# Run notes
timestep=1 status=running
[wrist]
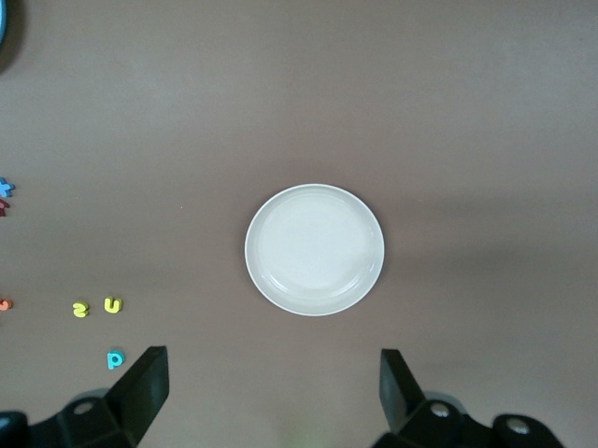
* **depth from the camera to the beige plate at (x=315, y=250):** 537 mm
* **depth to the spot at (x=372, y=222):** 508 mm
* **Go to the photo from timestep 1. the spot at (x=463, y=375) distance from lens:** 586 mm
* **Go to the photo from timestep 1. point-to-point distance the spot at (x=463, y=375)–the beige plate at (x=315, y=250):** 325 mm
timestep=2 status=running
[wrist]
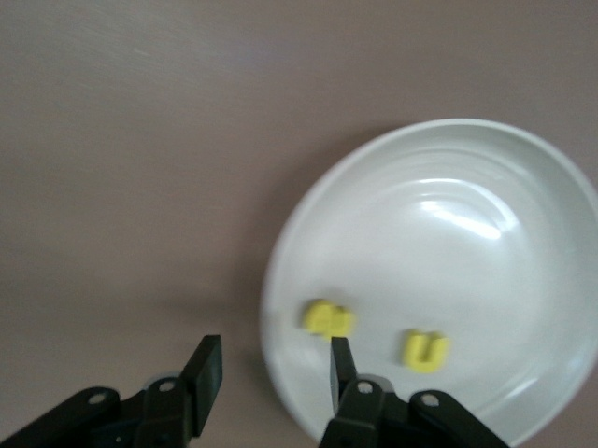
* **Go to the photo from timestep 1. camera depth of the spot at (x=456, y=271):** 540 mm
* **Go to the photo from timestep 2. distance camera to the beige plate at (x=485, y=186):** 205 mm
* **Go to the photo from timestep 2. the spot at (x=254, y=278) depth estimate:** 202 mm
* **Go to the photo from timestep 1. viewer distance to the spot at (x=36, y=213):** 544 mm
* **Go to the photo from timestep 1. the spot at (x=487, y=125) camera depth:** 485 mm
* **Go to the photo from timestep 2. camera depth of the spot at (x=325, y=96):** 192 mm
